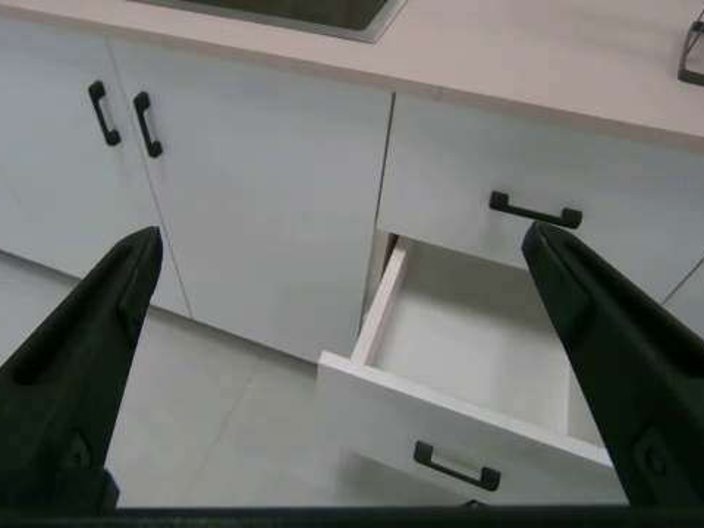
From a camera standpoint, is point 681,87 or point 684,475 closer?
point 684,475

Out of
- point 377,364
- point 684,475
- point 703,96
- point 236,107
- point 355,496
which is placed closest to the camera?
point 684,475

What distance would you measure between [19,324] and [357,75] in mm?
1058

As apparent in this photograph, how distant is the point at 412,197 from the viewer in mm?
629

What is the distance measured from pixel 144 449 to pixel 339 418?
553 millimetres

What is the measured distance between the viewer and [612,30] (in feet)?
2.121

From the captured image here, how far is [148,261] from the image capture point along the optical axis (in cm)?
11.7

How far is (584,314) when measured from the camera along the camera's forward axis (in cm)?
10.8

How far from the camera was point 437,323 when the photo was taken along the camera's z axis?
79.8 cm

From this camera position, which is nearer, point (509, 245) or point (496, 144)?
point (496, 144)

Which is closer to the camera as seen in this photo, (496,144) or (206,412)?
(496,144)

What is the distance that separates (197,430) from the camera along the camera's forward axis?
38.46 inches

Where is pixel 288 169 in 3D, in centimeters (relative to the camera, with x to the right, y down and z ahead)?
(-8.9, -13.0, 66.0)

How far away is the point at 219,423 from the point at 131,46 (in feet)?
2.415

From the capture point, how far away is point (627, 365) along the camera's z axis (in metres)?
0.094

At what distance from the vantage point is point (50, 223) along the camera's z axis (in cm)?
95.8

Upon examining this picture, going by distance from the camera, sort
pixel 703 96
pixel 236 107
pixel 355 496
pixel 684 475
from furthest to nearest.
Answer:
pixel 355 496 → pixel 236 107 → pixel 703 96 → pixel 684 475

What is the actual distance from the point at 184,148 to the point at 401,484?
749 millimetres

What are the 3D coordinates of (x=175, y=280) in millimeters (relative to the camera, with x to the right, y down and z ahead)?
(-362, 36, 952)

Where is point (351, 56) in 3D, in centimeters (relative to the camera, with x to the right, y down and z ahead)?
(-0.2, -23.2, 53.9)

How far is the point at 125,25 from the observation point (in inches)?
22.30

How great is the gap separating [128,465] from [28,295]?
0.542m

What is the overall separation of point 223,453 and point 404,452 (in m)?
0.487
